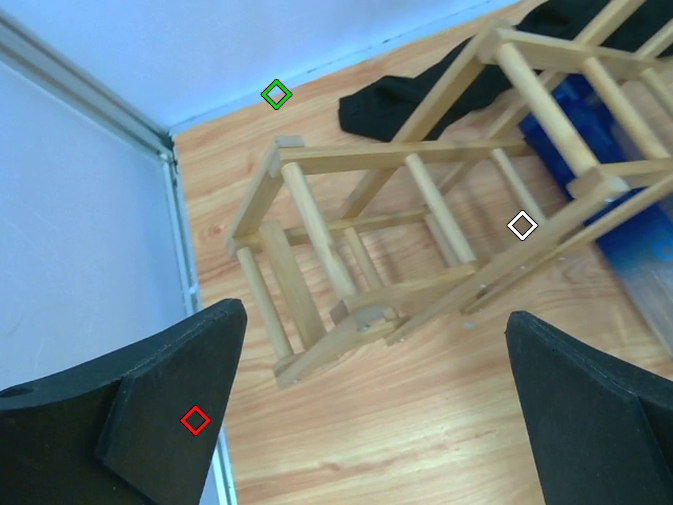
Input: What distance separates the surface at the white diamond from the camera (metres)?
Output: Relative to the camera, the surface at the white diamond sits at a depth of 0.464 meters.
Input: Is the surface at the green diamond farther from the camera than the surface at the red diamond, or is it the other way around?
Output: Looking at the surface at the green diamond and the surface at the red diamond, the one further back is the surface at the green diamond.
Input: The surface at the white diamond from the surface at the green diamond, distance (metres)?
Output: Measured in 3D, the distance from the surface at the white diamond to the surface at the green diamond is 0.350 meters.
